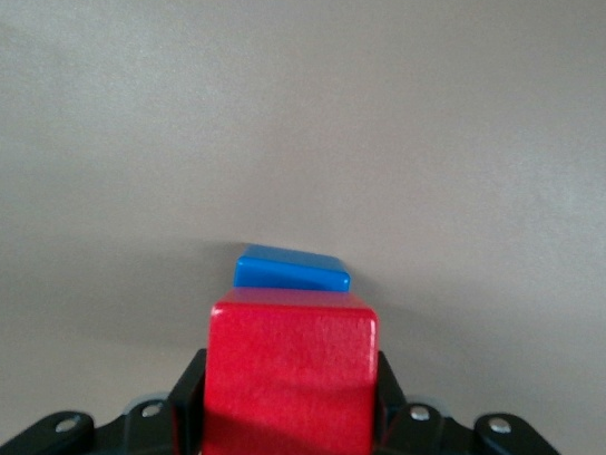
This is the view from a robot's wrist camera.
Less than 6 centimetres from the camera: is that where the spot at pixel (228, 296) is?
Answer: nope
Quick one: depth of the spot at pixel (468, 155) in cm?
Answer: 23.0
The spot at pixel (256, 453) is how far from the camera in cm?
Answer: 12.2
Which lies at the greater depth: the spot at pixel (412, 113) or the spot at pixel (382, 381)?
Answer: spot at pixel (412, 113)
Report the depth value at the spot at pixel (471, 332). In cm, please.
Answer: 23.8
